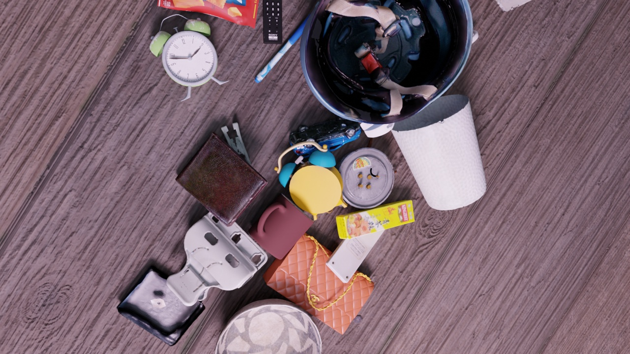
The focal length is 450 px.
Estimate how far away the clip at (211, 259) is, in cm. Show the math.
Edge pixels: (244, 230), (177, 297)
Real span parallel to the image plane ≈ 15.0 cm
Span in pixels = sqrt((244 - 177)^2 + (297 - 230)^2) = 95 px
Distance = focal length * real span / span in pixels = 450 * 15.0 / 95 = 71.1 cm
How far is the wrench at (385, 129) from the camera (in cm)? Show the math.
Edge pixels: (364, 132), (478, 38)
Real span parallel to the image plane ≈ 25.3 cm
Span in pixels = sqrt((478 - 364)^2 + (132 - 38)^2) = 148 px
Distance = focal length * real span / span in pixels = 450 * 25.3 / 148 = 76.9 cm
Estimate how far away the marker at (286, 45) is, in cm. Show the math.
Edge pixels: (308, 18), (254, 81)
Real span parallel to the image plane ≈ 13.5 cm
Span in pixels = sqrt((308 - 254)^2 + (81 - 18)^2) = 83 px
Distance = focal length * real span / span in pixels = 450 * 13.5 / 83 = 73.2 cm
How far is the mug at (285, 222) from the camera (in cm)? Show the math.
Edge pixels: (298, 207), (262, 248)
Real span parallel to the image plane ≈ 8.8 cm
Span in pixels = sqrt((298 - 262)^2 + (248 - 207)^2) = 55 px
Distance = focal length * real span / span in pixels = 450 * 8.8 / 55 = 72.0 cm
